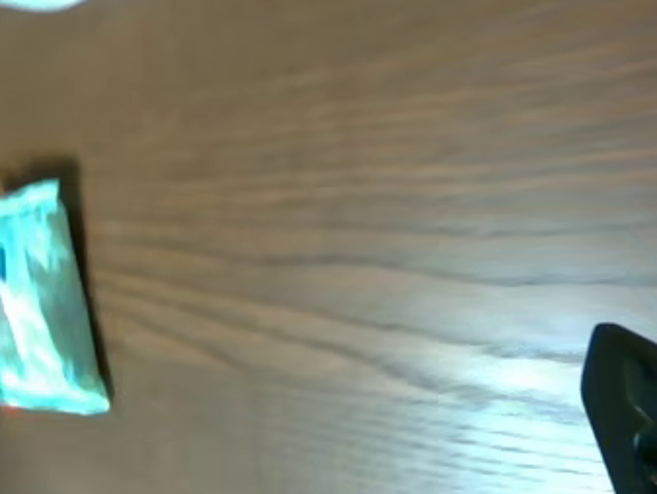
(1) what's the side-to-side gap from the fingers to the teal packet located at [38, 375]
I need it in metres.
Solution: 0.108 m left
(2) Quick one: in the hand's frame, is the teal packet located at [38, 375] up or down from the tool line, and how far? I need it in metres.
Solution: 0.163 m down
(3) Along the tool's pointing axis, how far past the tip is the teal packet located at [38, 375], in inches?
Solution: 6.9 in
